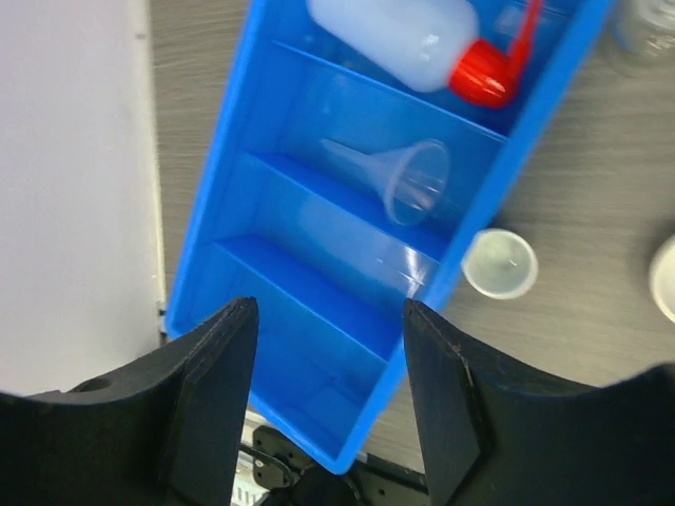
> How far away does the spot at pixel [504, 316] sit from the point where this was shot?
12.1 inches
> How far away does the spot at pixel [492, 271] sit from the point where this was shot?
11.3 inches
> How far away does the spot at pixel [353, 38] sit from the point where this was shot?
11.0 inches
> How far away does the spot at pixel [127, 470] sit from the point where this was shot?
2.3 inches
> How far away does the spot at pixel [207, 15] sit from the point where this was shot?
15.5 inches
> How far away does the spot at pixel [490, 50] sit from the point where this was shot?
9.7 inches
